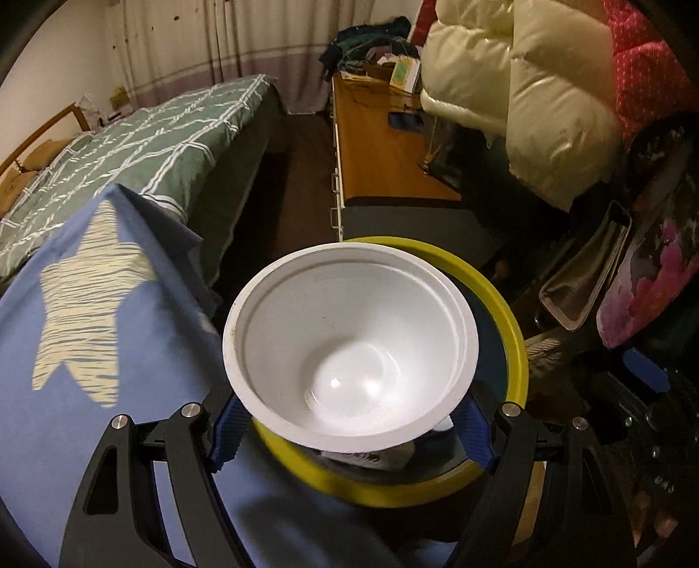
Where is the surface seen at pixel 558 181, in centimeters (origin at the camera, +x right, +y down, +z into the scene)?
(20.5, -10.3, 18.4)

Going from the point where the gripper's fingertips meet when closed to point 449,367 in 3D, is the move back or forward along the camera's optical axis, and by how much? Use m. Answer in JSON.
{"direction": "back", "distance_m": 0.040}

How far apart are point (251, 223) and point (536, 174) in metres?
1.425

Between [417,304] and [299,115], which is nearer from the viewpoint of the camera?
[417,304]

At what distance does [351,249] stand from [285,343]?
50 mm

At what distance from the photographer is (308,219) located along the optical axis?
142.5 cm

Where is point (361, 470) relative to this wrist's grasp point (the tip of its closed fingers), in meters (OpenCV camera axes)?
(0.012, 0.115, 0.053)

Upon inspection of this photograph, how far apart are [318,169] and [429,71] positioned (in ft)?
5.332

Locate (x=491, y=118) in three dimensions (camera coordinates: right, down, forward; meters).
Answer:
(0.156, -0.183, 0.215)

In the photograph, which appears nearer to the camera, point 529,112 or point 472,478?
point 472,478

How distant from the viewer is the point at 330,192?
5.152ft

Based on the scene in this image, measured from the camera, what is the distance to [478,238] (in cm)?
59.2

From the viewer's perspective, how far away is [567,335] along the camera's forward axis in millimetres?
268

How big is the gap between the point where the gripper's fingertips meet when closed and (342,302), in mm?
30

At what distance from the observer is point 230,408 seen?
7.6cm

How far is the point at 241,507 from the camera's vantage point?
9.2 cm

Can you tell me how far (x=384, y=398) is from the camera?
10.8 centimetres

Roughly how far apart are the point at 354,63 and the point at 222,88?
89.5 centimetres

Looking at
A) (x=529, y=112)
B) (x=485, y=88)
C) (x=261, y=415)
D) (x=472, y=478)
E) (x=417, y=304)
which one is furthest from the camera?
(x=485, y=88)

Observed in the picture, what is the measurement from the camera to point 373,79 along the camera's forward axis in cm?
127.7

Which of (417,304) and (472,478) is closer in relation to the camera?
(417,304)

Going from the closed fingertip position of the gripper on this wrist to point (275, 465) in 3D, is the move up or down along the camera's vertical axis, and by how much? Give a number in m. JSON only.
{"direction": "down", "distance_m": 0.071}

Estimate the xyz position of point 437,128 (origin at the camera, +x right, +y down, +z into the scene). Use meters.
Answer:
(0.197, -0.348, 0.487)

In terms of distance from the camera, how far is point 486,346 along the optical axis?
23.3 cm

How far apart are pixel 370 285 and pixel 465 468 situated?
0.481 ft

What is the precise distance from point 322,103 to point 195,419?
285.9 centimetres

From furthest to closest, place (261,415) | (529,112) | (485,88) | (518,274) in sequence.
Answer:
(518,274), (485,88), (529,112), (261,415)
